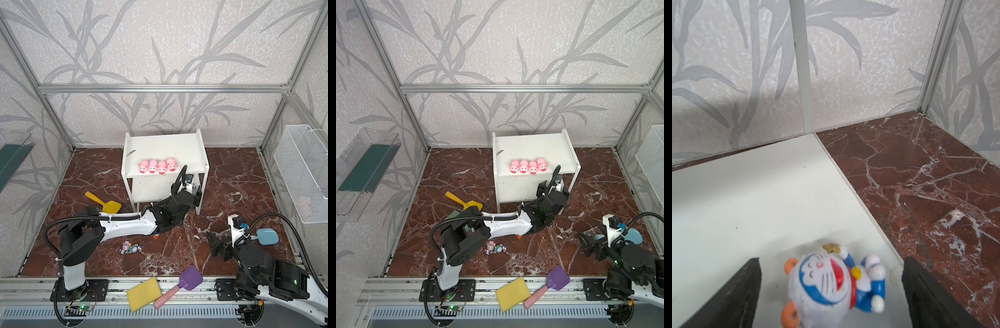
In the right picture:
the white-blue figurine at <826, 283> less than 3.2 cm from the end effector fingertips
Answer:
Yes.
